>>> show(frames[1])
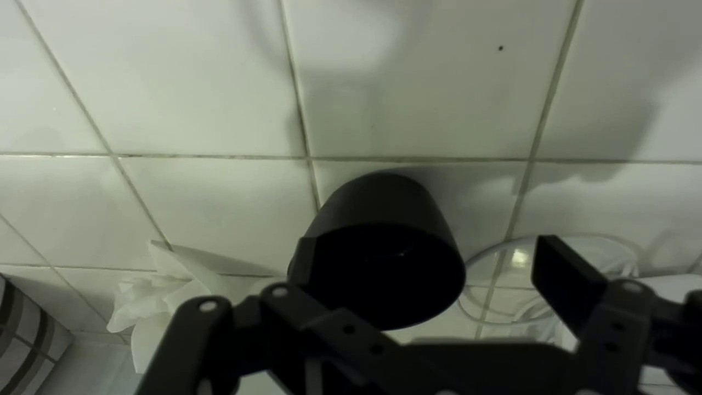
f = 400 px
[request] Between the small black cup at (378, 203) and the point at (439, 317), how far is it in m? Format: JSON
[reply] {"estimate_m": 0.174}
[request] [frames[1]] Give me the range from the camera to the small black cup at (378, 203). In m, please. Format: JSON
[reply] {"estimate_m": 0.182}
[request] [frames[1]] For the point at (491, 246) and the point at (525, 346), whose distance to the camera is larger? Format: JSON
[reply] {"estimate": "point at (491, 246)"}
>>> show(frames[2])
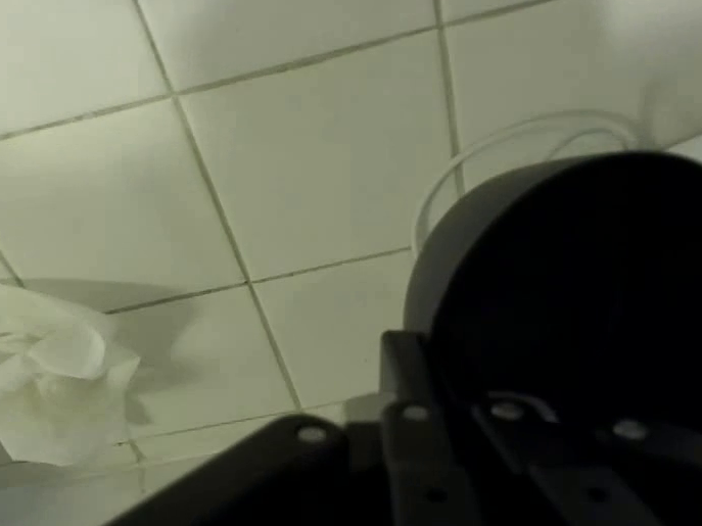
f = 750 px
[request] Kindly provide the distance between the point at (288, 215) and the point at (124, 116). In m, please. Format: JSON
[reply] {"estimate_m": 0.089}
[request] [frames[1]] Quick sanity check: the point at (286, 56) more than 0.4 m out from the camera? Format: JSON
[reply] {"estimate": false}
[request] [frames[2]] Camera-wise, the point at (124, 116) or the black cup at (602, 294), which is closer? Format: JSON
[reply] {"estimate": "black cup at (602, 294)"}
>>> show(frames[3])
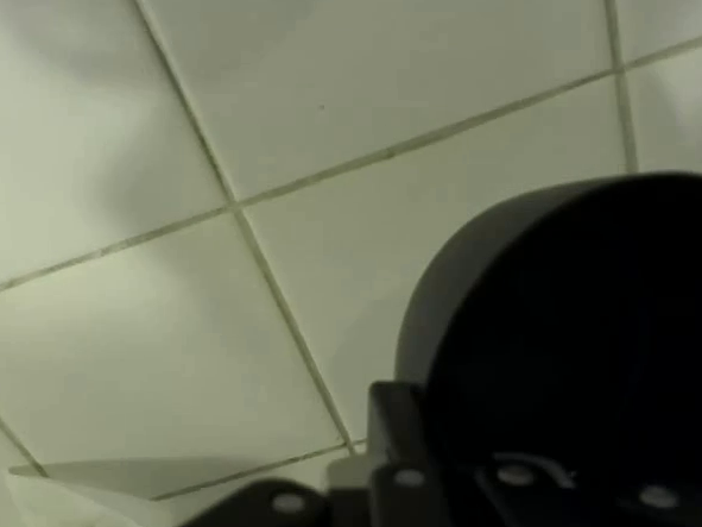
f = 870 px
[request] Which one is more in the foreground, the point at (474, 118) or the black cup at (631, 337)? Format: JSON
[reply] {"estimate": "black cup at (631, 337)"}
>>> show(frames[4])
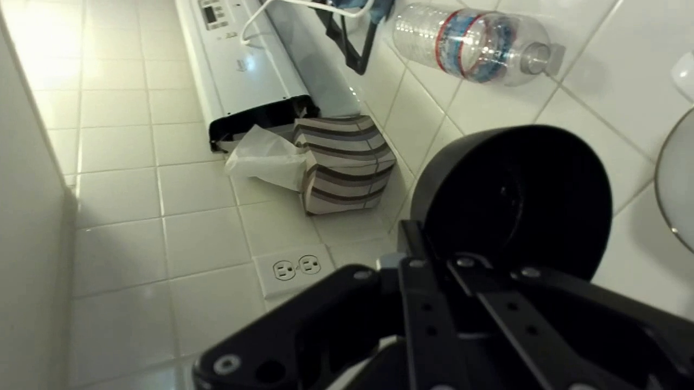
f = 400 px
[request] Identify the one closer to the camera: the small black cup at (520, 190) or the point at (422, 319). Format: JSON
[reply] {"estimate": "point at (422, 319)"}
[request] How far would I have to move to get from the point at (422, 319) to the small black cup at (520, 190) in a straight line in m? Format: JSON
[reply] {"estimate_m": 0.133}
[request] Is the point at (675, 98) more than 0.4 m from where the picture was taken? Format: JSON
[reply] {"estimate": false}
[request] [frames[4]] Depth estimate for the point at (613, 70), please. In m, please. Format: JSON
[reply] {"estimate_m": 0.313}
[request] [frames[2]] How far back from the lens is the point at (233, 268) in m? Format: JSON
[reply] {"estimate_m": 0.377}
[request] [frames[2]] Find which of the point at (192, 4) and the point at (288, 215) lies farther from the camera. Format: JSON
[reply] {"estimate": "point at (288, 215)"}
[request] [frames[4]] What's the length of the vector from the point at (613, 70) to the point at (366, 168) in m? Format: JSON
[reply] {"estimate_m": 0.340}
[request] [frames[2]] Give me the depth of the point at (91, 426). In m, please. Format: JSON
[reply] {"estimate_m": 0.394}
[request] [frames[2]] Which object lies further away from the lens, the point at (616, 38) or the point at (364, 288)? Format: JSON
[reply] {"estimate": "point at (364, 288)"}
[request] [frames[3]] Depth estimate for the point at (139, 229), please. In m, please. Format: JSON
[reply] {"estimate_m": 0.258}
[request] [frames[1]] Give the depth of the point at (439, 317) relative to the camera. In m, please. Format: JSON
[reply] {"estimate_m": 0.319}
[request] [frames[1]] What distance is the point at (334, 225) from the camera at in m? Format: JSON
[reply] {"estimate_m": 0.174}
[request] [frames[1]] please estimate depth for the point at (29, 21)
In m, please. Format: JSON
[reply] {"estimate_m": 0.175}
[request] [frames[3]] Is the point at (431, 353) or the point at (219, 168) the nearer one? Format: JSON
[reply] {"estimate": "point at (431, 353)"}
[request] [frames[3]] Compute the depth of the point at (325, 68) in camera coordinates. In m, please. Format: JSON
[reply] {"estimate_m": 0.236}
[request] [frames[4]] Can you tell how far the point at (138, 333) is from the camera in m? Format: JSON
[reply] {"estimate_m": 0.476}
